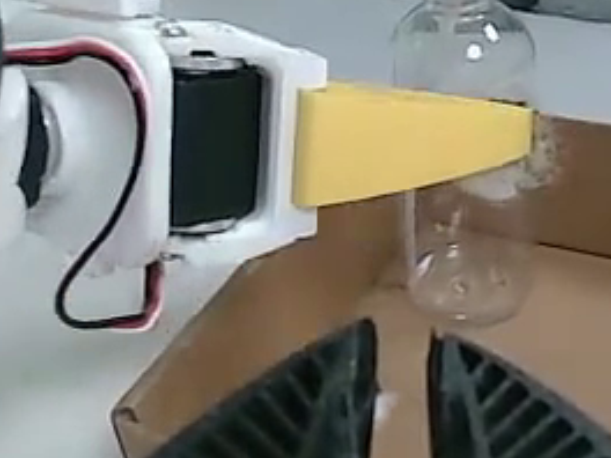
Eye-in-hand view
(1) Estimate how far from the lens point (56, 436) is.
Solution: 316 millimeters
(2) Looking at this photo, is point (202, 190) or point (547, 313) farther from where the picture was taken?
Solution: point (547, 313)
(3) What's the length of the vector from point (248, 301) to point (477, 283)?
Solution: 77 millimeters
(4) What is the distance between point (202, 190) and point (547, 313), measured point to point?
Solution: 150 millimeters
